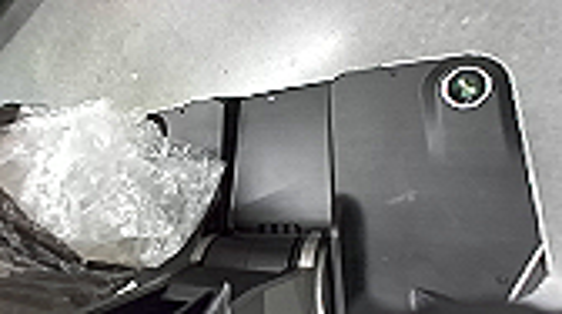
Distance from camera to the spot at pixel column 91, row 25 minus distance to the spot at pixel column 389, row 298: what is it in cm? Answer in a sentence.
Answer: The additional distance from the camera to the spot at pixel column 91, row 25, beyond the spot at pixel column 389, row 298, is 72.7cm.
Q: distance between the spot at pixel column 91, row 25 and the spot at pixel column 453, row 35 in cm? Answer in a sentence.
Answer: Between the spot at pixel column 91, row 25 and the spot at pixel column 453, row 35, the distance is 116.3cm.
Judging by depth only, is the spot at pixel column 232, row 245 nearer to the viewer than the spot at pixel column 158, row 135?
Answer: No
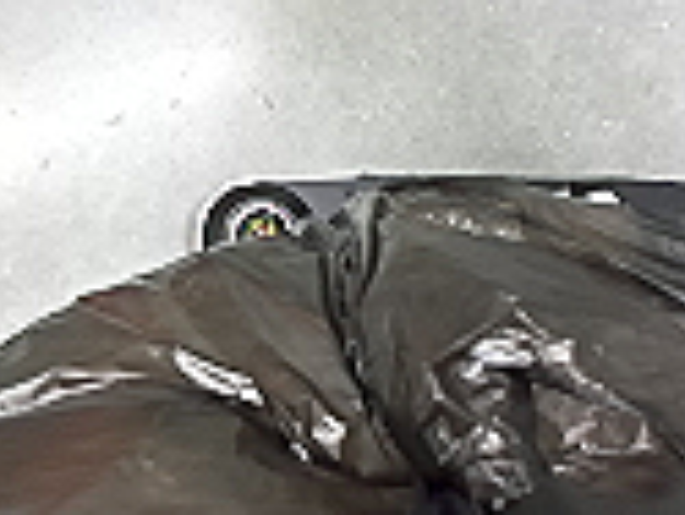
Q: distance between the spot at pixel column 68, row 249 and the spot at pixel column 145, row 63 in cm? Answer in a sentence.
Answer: Between the spot at pixel column 68, row 249 and the spot at pixel column 145, row 63, the distance is 28.8cm.
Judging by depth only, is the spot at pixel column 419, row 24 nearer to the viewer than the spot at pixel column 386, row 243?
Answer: No
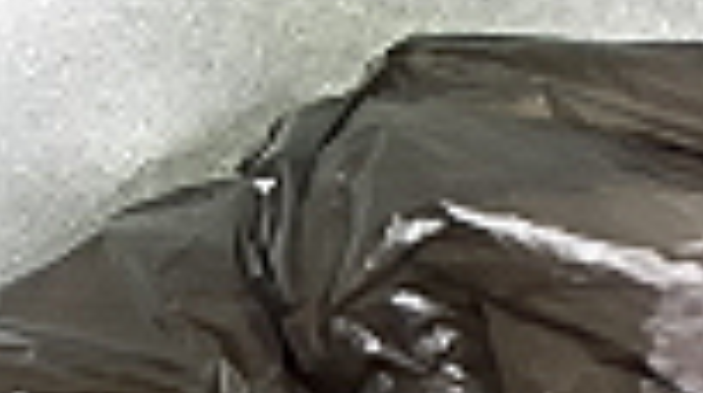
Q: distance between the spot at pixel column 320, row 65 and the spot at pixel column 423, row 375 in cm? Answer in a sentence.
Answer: Between the spot at pixel column 320, row 65 and the spot at pixel column 423, row 375, the distance is 23.7cm.
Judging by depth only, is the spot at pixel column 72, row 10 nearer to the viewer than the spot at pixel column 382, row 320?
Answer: No
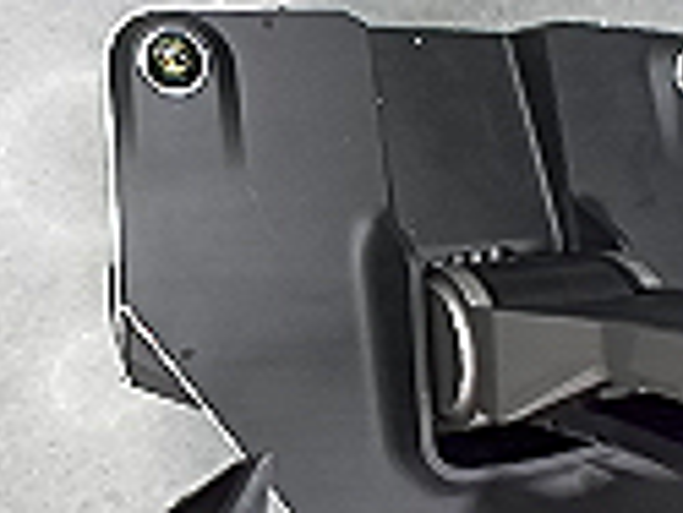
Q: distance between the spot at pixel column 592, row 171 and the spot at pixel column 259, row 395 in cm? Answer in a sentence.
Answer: Between the spot at pixel column 592, row 171 and the spot at pixel column 259, row 395, the distance is 38.8cm.
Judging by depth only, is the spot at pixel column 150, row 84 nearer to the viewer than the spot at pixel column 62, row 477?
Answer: Yes
